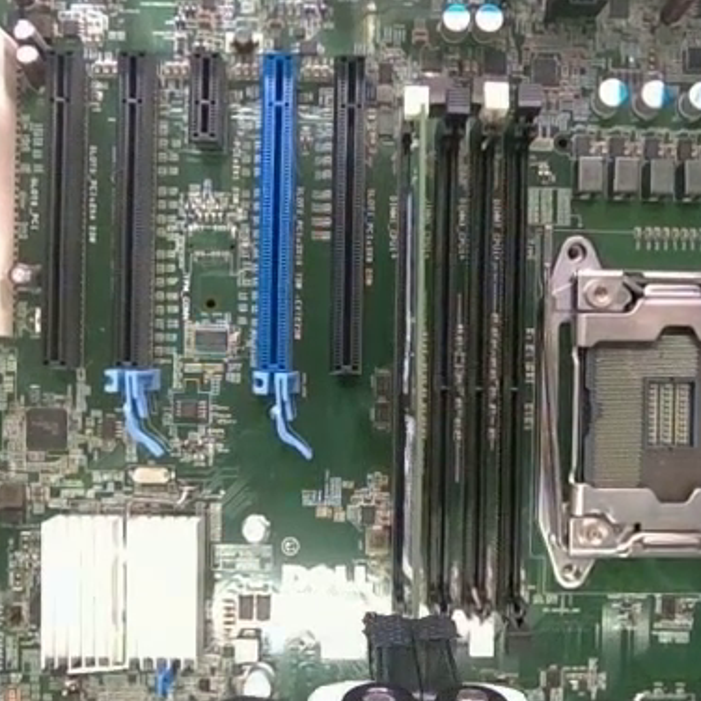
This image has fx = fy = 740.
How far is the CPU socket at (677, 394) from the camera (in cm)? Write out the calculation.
True size ≈ 8.3 cm
Endpoints: (676, 555), (679, 272)
Size in the image = √((679 − 676)² + (555 − 272)²) = 283 px
Depth = focal length × true size / size in the image = 740 × 8.3 / 283 = 21.7 cm
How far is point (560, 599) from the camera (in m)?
0.217
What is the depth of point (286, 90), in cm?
20.6
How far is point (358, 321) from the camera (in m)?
0.213
